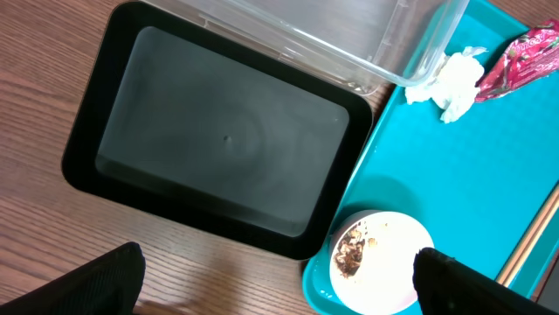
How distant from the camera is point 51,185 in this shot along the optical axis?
0.302m

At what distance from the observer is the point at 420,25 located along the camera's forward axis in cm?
32.5

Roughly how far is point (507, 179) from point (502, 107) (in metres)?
0.094

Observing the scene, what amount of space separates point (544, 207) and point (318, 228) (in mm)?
314

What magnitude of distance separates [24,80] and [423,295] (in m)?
0.387

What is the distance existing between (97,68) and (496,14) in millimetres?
432

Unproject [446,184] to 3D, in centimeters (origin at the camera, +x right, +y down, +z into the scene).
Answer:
(20.9, 3.2, 35.5)

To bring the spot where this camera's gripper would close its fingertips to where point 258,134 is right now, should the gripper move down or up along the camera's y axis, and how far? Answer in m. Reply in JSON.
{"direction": "up", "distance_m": 0.061}

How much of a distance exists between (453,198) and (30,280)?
0.507 metres

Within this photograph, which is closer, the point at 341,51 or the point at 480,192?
the point at 341,51

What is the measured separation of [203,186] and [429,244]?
0.264m

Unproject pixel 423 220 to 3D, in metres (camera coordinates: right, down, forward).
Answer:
(0.180, 0.077, 0.357)

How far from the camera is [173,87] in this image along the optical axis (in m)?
0.304

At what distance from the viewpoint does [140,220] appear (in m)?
0.318

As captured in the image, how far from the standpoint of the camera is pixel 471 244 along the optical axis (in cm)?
37.0

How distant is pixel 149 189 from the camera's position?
0.315m

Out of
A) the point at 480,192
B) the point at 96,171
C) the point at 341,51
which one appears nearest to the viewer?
the point at 341,51

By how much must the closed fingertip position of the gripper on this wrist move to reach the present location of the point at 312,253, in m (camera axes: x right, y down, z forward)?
(0.036, 0.071, 0.219)

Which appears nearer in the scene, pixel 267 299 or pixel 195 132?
pixel 195 132

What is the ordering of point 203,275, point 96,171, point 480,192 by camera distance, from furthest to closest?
point 480,192
point 203,275
point 96,171

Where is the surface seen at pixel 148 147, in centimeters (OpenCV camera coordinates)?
(-14.4, -1.2, 30.8)

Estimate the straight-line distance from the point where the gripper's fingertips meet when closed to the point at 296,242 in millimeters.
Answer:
250

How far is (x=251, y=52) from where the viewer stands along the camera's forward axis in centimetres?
29.6

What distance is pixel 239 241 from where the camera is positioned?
310 millimetres

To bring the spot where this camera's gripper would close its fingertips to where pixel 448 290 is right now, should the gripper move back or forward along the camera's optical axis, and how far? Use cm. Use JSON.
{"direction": "back", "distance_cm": 1.8}

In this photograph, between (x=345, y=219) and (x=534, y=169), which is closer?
(x=345, y=219)

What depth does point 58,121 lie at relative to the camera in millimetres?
296
